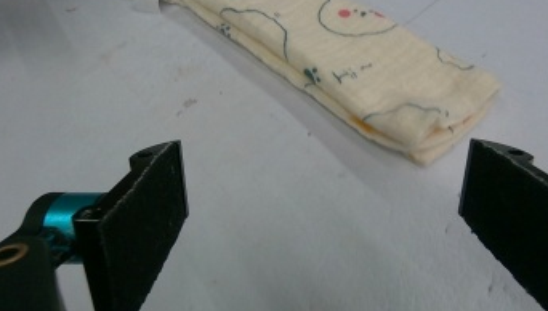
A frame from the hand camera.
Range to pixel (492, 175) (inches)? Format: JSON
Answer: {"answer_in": 3.4}
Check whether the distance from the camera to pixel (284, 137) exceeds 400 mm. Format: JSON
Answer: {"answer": false}
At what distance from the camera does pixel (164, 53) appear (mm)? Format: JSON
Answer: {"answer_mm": 259}
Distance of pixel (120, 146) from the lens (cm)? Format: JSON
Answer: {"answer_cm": 21.5}
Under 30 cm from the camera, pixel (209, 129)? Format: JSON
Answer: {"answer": true}
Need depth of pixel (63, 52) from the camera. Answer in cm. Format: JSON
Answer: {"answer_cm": 28.4}
